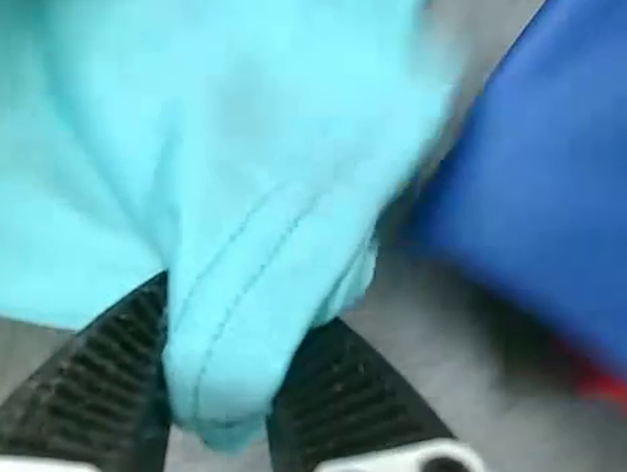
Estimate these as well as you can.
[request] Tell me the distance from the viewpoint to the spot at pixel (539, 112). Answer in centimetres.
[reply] About 18.5 cm
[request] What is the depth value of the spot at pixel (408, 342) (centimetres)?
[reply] About 22.4 cm
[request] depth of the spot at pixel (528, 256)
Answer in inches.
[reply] About 6.9 in
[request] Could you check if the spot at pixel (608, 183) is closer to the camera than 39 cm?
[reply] Yep
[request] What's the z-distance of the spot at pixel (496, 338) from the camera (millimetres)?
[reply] About 230 mm
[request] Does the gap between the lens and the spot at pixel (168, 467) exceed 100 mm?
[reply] Yep
